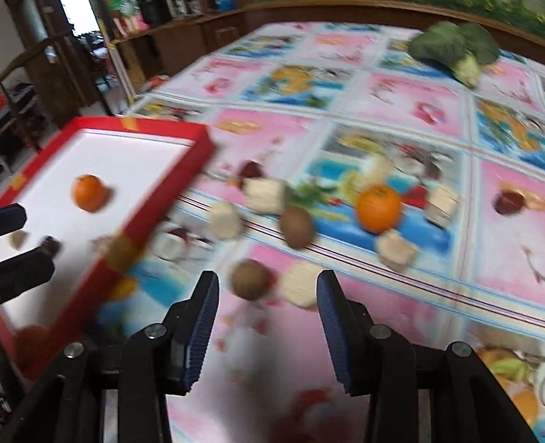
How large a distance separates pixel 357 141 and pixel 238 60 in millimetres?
314

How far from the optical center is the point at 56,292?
178 millimetres

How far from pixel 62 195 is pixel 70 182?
0.79 inches

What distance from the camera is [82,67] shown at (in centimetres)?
89.1

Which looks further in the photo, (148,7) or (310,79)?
(148,7)

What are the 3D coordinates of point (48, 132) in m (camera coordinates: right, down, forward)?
(-3.009, -1.160, 2.769)

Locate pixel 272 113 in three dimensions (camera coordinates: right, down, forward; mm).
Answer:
(1, -117, 293)

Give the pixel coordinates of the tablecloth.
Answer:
[535, 235]

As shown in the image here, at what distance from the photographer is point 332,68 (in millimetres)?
354

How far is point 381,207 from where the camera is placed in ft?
0.53

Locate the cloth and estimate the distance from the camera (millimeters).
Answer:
(406, 102), 270 millimeters

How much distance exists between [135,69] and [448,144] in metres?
2.24

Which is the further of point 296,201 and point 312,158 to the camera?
point 312,158

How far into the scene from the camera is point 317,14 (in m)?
1.02

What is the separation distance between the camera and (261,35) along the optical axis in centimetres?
50.7

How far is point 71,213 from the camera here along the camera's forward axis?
23.2 centimetres

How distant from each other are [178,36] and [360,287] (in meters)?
1.66

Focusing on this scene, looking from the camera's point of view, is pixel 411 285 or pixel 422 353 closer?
pixel 422 353

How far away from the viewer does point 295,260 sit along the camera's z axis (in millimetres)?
175
